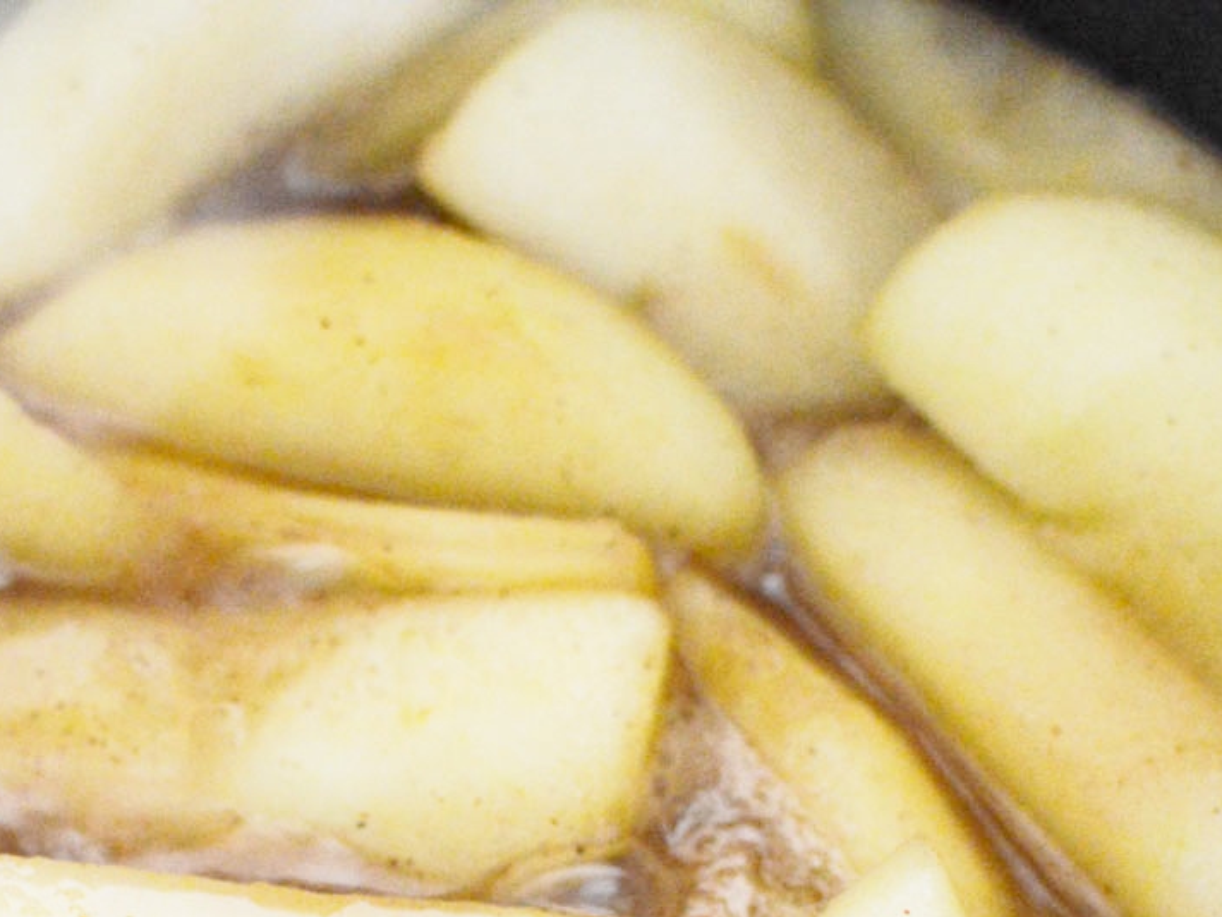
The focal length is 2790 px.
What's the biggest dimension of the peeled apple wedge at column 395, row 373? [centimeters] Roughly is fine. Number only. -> 6
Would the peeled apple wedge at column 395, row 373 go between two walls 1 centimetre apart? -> No
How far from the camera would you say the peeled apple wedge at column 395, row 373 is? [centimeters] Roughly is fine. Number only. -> 24
